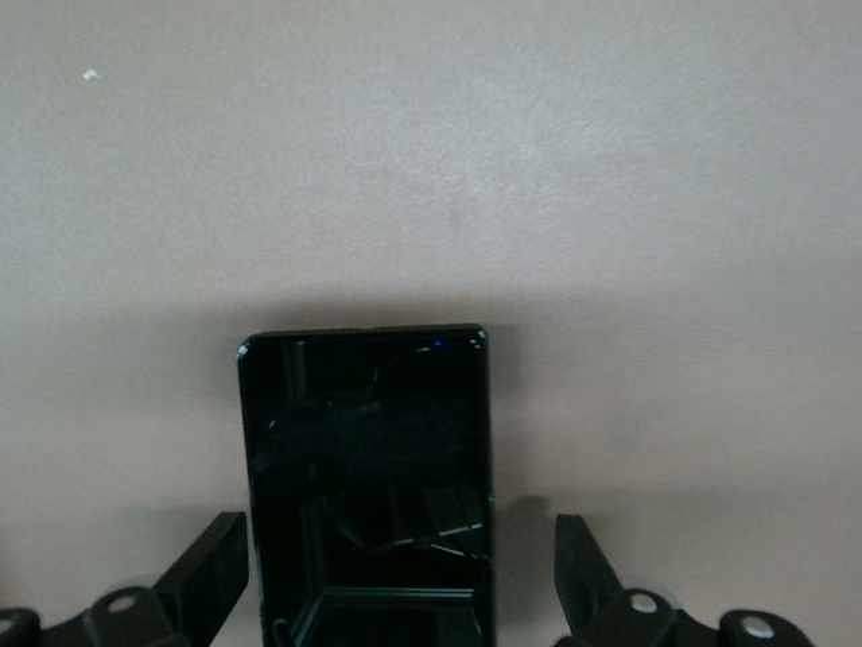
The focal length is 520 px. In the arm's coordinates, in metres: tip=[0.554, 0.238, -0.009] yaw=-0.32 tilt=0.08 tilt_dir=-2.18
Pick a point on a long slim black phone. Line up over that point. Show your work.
Long slim black phone: pixel (367, 423)
Where the gripper would land: (402, 526)
Gap right in the image ~ -0.006 m
Gap up in the image ~ 0.042 m
Image right, in the arm's axes = (cos(yaw), sin(yaw)) = (cos(-0.32), sin(-0.32)) = (0.949, -0.315)
Image up, in the arm's axes = (-sin(yaw), cos(yaw)) = (0.315, 0.949)
Move = gap right * image right + gap up * image up = -0.006 * (0.949, -0.315) + 0.042 * (0.315, 0.949) = (0.008, 0.042) m
Goal = tip + move = (0.554, 0.238) + (0.008, 0.042) = (0.562, 0.280) m
Distance to move = sqrt(0.008**2 + 0.042**2) = 0.043 m
Lined up before the move (within 0.02 m)? 0.043 >= 0.02, so no
